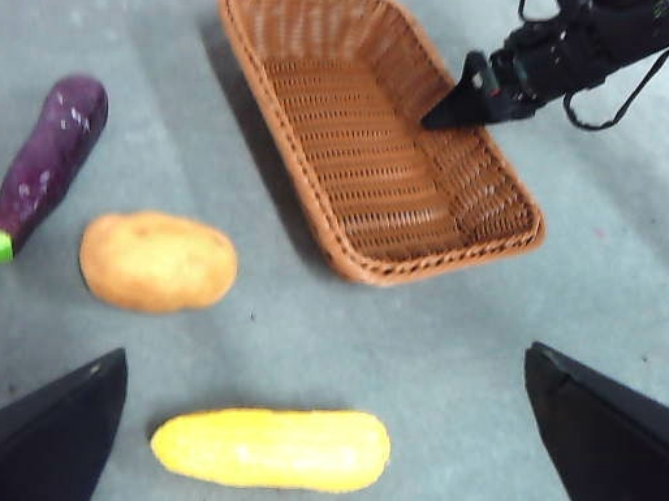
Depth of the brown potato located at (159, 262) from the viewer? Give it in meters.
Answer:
roughly 0.340 m
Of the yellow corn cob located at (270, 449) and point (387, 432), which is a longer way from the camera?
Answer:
point (387, 432)
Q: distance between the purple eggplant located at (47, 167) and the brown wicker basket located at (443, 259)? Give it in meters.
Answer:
roughly 0.264 m
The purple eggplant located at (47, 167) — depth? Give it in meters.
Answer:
roughly 0.368 m
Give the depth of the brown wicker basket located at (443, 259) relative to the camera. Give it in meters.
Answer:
roughly 0.409 m
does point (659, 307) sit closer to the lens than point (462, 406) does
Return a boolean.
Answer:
false
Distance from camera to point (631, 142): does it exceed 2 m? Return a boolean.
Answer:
false
